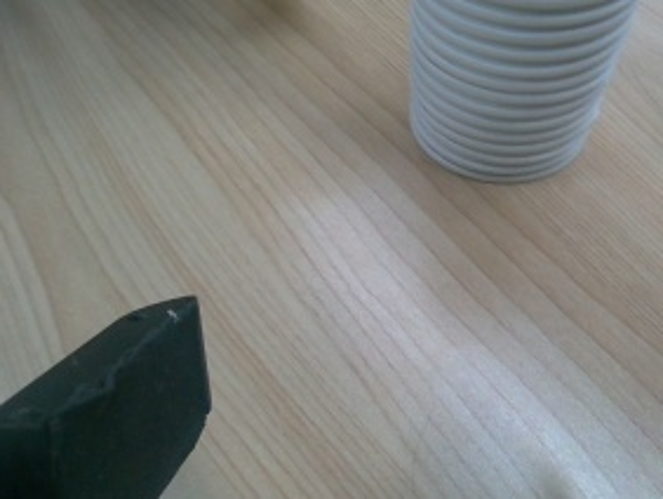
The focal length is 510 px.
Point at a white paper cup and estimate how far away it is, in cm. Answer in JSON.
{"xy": [513, 57], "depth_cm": 14.7}
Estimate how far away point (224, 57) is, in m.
0.231
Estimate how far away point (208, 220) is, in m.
0.184
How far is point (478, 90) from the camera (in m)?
0.160
